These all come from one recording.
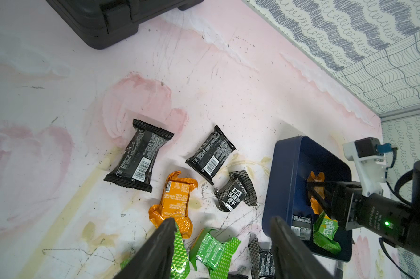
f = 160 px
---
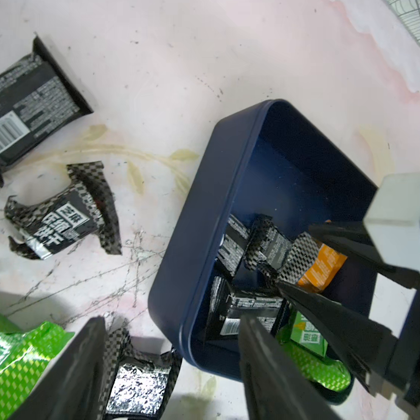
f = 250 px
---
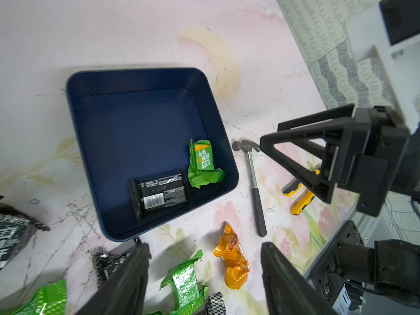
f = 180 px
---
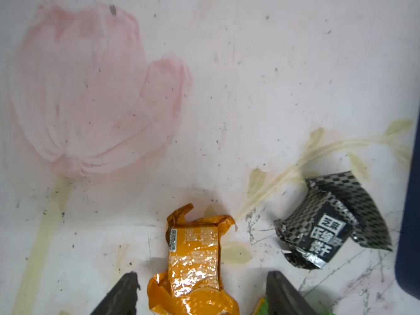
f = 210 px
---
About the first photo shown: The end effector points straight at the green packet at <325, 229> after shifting 8.5 inches right and 8.9 inches down.
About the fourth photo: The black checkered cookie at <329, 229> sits 3.9 inches from the gripper's fingertips.
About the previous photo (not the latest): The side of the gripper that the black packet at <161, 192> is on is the left.
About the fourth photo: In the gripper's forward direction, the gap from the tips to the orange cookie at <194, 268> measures 1.2 inches.
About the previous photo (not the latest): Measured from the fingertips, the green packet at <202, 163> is 7.3 inches away.
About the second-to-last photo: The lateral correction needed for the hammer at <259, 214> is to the right.
